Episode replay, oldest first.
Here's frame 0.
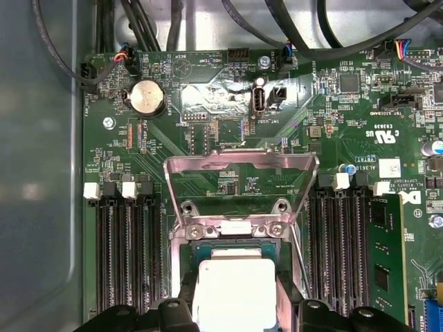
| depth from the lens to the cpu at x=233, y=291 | 15.0 centimeters |
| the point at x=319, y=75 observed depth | 16.8 centimeters |
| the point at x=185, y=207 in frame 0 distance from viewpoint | 16.2 centimeters |
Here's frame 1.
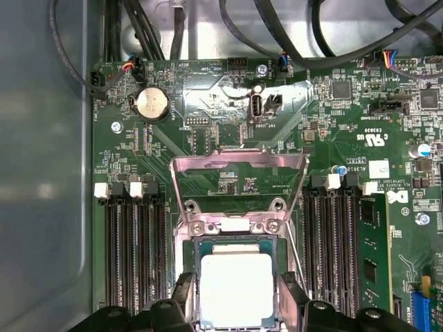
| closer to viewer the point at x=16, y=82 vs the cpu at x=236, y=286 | The point at x=16, y=82 |
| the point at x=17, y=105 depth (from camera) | 11.6 centimeters |
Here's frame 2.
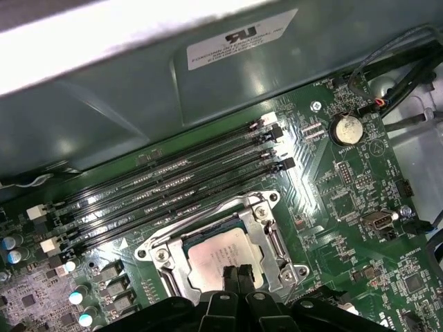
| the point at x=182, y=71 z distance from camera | 7.7 centimeters |
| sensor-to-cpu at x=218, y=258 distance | 17.5 centimeters |
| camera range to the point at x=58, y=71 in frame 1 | 14.6 centimeters |
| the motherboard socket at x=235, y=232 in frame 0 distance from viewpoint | 15.6 centimeters |
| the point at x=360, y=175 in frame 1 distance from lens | 17.6 centimeters |
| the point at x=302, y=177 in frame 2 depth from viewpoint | 19.0 centimeters |
